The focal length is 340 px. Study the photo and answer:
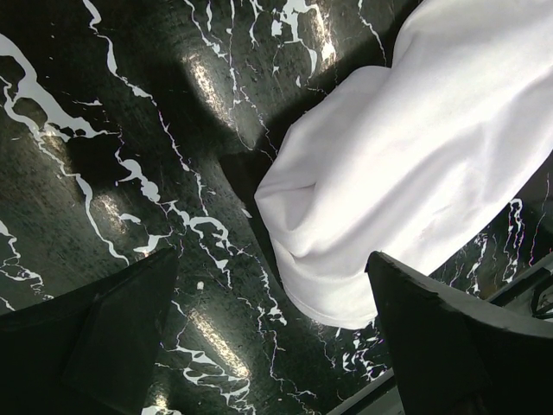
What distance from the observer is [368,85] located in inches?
7.81

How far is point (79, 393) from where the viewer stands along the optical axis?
0.251ft

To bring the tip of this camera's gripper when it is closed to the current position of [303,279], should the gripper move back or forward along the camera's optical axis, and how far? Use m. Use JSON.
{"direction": "forward", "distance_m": 0.066}

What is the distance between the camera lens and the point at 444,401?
8.2cm

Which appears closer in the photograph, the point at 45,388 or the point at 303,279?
the point at 45,388

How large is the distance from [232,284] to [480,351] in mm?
188

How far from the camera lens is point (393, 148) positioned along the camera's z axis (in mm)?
196

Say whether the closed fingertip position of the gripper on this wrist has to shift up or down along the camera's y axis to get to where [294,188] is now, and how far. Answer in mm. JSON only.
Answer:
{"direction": "up", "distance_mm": 31}

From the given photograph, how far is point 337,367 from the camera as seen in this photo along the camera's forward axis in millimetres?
345

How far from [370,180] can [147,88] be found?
5.13 inches

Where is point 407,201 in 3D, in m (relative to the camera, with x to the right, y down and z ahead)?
(0.089, -0.007, 0.230)

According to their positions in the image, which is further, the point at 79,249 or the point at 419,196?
the point at 419,196

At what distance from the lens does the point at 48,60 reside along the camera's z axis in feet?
0.468

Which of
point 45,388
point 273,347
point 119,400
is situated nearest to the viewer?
point 45,388

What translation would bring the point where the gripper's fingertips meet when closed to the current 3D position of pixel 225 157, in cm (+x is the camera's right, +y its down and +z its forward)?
(-2.9, -5.0, 4.6)

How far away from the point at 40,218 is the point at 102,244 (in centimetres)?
3.3

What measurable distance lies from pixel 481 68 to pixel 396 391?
1.274ft

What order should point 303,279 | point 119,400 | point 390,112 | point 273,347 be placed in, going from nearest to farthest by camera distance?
point 119,400 < point 390,112 < point 303,279 < point 273,347

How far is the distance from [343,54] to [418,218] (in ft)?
0.389

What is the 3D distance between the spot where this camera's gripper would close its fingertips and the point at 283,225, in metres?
0.032

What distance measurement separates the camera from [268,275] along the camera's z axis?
0.818 ft

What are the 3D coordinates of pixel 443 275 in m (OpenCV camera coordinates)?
(0.175, 0.068, 0.353)

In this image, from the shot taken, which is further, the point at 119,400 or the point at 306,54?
the point at 306,54

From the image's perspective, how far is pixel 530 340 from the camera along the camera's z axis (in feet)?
0.179

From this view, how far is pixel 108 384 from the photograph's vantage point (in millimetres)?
90

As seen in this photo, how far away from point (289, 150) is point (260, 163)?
2.6cm

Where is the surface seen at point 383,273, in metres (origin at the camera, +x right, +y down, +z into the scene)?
(0.041, 0.024, 0.129)
